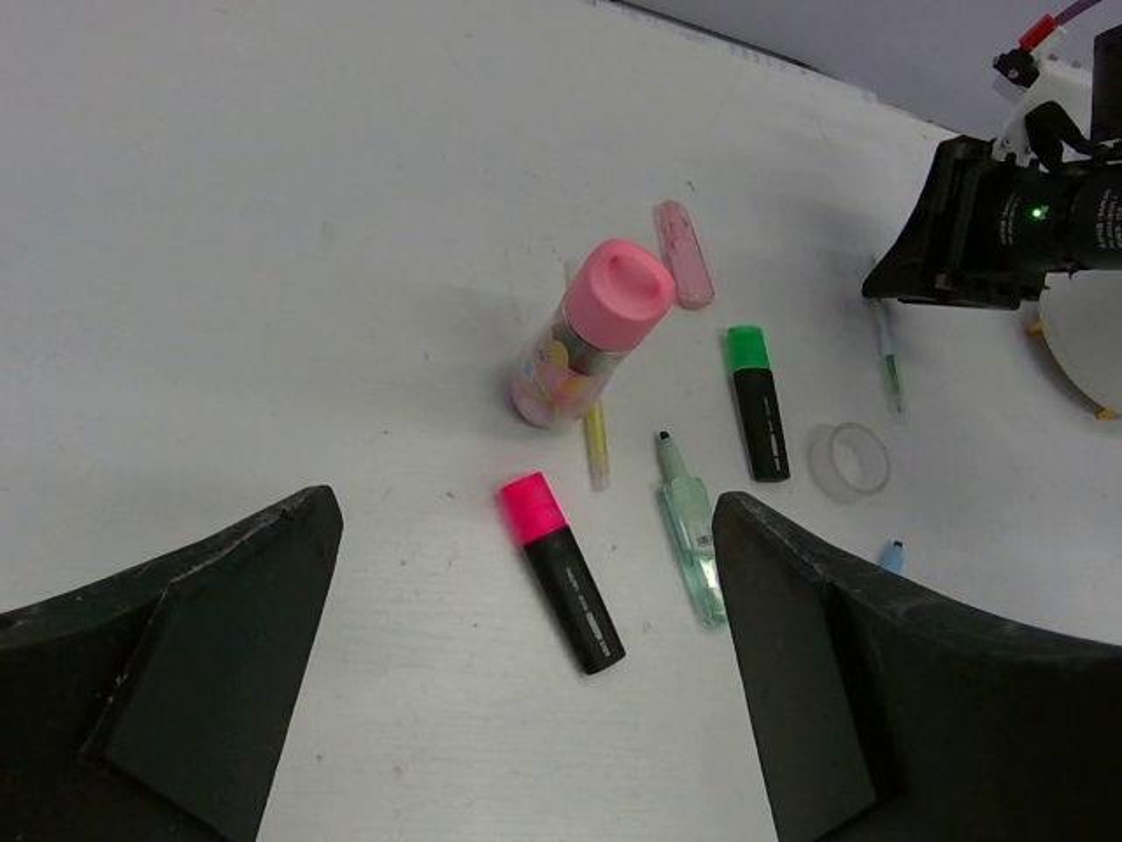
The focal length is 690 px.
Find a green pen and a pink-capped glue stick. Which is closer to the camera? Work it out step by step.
Green pen: at (684, 499), depth ≈ 39.2 cm
Pink-capped glue stick: at (621, 293), depth ≈ 29.1 cm
Comparison: 29.1 < 39.2
Closer to the camera: pink-capped glue stick
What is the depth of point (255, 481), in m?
0.33
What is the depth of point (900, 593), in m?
0.09
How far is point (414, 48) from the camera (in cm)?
47.7
